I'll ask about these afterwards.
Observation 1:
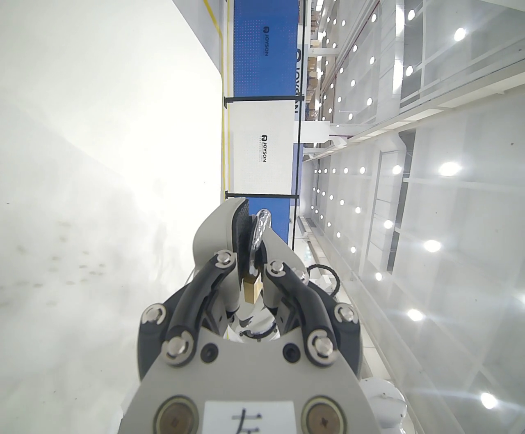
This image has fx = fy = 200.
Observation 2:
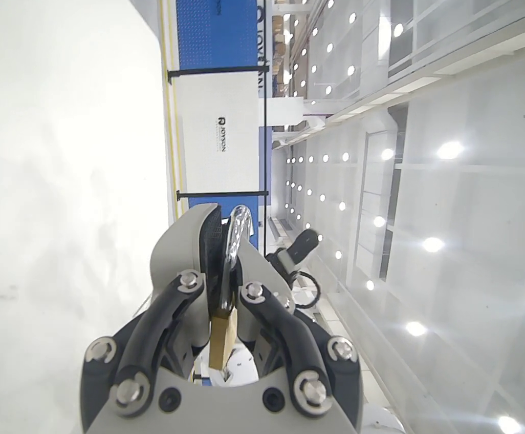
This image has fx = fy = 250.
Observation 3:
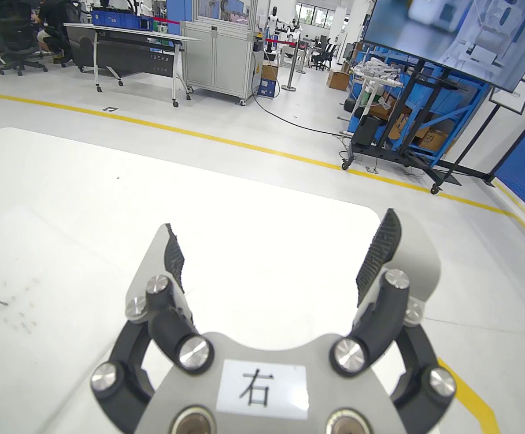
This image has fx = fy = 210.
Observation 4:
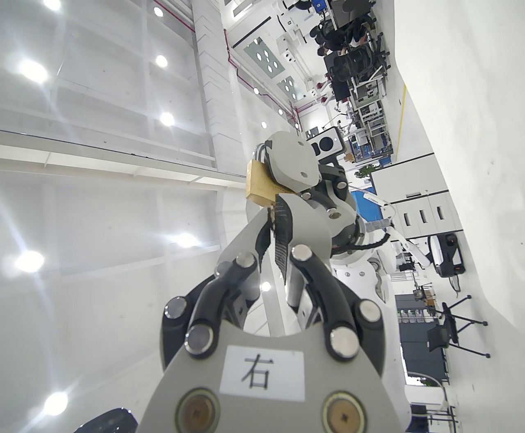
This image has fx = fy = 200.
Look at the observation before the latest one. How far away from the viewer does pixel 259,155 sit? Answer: Estimated at 2.09 m.
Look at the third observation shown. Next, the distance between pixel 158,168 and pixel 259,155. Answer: The distance is about 1.71 m.
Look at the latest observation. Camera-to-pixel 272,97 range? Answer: Pixel 272,97 sits about 5.76 m away.
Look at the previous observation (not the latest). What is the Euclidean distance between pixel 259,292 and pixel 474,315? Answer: My estimate is 1.58 m.
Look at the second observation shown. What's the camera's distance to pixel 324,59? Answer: Approximately 6.27 m.
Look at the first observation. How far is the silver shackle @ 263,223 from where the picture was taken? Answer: 0.12 m.
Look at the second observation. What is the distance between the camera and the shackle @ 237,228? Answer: About 0.12 m from the camera.
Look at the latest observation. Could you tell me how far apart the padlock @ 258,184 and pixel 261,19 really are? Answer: Somewhere around 5.64 m.
